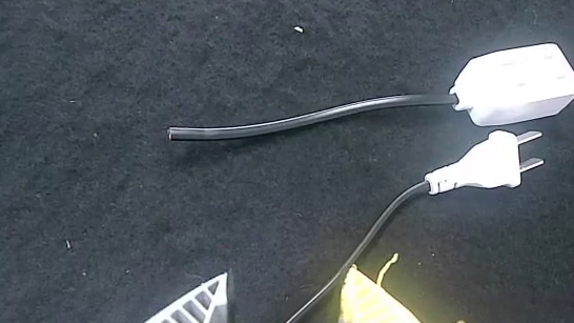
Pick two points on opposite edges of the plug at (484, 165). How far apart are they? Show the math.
Real size ≈ 1.8 cm
Edges: (482, 142), (486, 187)
Apparent size = √((486 − 482)² + (187 − 142)²) = 45 px
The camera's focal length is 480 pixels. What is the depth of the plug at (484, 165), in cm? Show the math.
Distance = focal length × real size ÷ apparent size = 480 × 1.8 ÷ 45 = 19.2 cm
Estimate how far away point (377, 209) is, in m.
0.192
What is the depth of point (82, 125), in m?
0.186
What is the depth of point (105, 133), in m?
0.187
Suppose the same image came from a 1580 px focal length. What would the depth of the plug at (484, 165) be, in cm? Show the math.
Distance = focal length × real size ÷ apparent size = 1580 × 1.8 ÷ 45 = 63.2 cm
